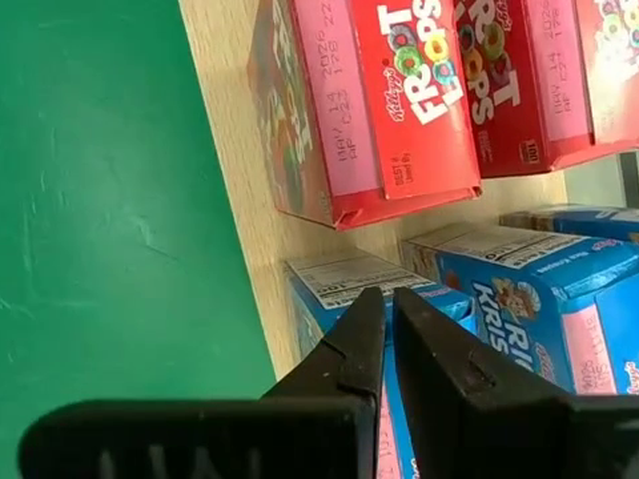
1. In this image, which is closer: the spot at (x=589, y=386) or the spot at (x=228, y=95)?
The spot at (x=589, y=386)
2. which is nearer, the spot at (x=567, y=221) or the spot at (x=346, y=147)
The spot at (x=346, y=147)
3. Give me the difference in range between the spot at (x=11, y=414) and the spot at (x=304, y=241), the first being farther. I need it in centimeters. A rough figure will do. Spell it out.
Eleven centimetres
